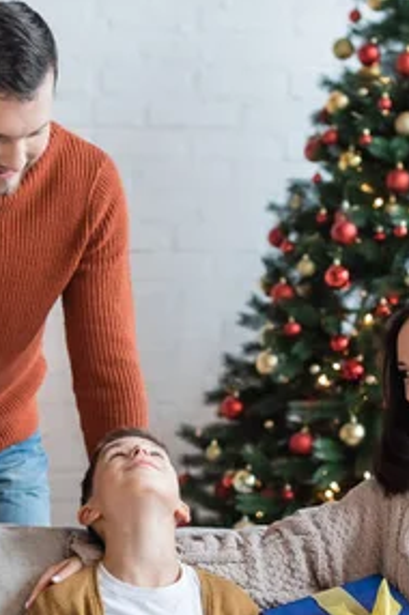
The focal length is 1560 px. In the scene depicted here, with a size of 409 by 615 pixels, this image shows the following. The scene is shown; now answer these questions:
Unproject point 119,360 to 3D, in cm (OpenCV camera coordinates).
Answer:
(-14, 9, 262)

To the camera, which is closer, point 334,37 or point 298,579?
point 298,579

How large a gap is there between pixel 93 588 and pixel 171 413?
6.94 ft

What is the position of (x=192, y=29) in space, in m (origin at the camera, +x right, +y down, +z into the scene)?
(-0.03, -0.78, 4.43)

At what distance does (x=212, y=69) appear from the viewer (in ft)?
14.6

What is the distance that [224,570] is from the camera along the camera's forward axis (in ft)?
8.02

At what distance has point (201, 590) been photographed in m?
2.34

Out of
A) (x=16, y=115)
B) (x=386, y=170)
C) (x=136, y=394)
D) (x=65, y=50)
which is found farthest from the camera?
(x=65, y=50)

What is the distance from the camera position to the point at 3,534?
2.42 m

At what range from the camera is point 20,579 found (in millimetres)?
2359

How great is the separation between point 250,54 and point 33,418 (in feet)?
6.39

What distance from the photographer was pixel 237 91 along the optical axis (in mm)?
4439

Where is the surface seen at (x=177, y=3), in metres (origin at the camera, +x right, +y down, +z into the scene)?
(-0.07, -0.84, 4.42)

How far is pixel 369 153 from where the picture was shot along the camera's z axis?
12.3 feet

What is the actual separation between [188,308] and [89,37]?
796 millimetres

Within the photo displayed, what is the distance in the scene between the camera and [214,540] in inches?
97.8

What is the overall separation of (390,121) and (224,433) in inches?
33.9

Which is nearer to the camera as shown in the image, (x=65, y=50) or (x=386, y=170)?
(x=386, y=170)

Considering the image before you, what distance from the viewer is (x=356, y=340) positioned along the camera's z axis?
365 centimetres

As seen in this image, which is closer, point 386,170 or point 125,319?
point 125,319

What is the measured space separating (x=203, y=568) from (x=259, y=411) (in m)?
1.38

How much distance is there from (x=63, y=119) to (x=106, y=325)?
6.16 ft

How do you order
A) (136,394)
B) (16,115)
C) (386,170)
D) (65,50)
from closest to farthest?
(16,115)
(136,394)
(386,170)
(65,50)
